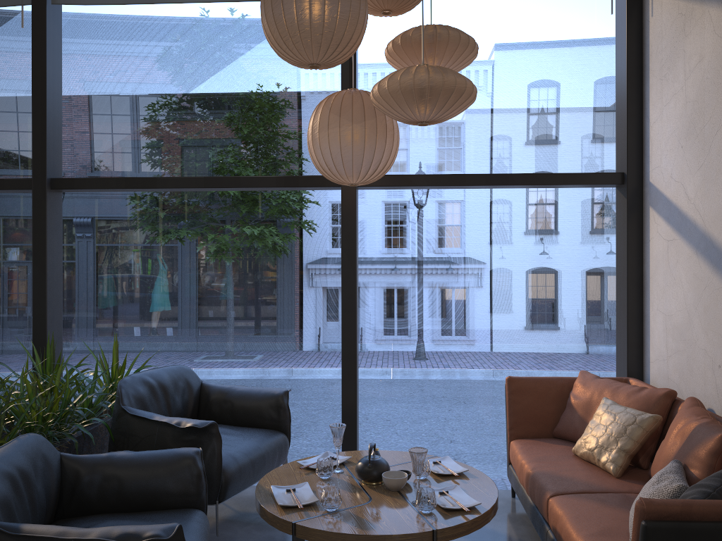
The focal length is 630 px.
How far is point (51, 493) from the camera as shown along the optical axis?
2588 mm

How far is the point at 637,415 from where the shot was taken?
10.3 feet

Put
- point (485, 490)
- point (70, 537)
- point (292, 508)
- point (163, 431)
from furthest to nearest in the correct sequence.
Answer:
point (163, 431), point (485, 490), point (292, 508), point (70, 537)

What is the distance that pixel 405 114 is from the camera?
106 inches

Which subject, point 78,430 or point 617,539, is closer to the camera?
point 617,539

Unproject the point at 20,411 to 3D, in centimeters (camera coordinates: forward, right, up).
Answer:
(309, -169, -70)

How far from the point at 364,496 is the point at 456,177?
85.5 inches

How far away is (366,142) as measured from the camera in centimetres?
296

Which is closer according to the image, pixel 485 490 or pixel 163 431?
pixel 485 490

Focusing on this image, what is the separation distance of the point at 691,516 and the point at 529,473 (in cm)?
146

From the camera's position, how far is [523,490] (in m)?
3.41

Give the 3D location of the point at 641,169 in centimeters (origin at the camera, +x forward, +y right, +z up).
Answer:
(396, 178, 64)

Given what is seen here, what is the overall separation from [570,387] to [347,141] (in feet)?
6.88

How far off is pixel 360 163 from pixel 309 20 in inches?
28.3

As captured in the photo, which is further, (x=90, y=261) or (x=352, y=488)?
(x=90, y=261)

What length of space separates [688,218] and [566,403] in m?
1.30

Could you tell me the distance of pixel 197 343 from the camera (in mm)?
4310

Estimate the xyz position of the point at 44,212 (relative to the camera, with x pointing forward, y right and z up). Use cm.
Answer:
(416, -211, 39)

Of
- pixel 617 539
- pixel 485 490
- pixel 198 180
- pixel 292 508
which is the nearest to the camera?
pixel 617 539

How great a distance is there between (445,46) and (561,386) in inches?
85.2

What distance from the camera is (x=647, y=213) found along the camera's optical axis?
12.7 feet

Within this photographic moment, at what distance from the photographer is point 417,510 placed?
8.39 ft

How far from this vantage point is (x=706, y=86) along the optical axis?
3.16 meters
